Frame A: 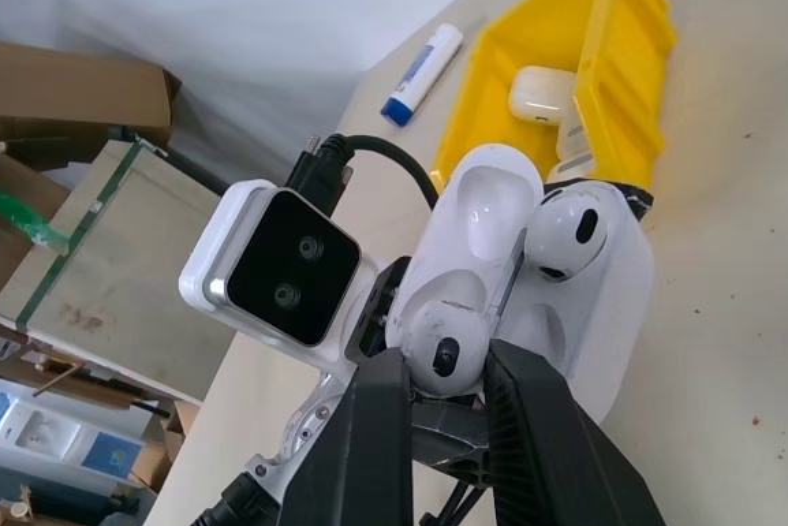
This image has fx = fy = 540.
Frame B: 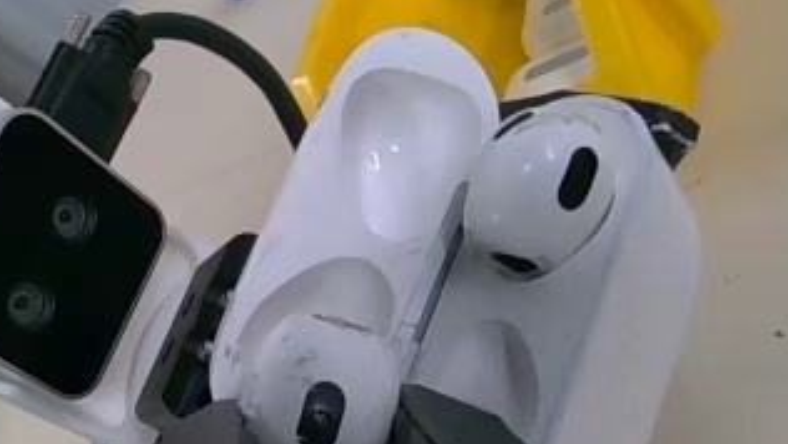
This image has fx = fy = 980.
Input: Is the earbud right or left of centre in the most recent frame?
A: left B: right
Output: B
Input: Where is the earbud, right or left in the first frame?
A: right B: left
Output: A
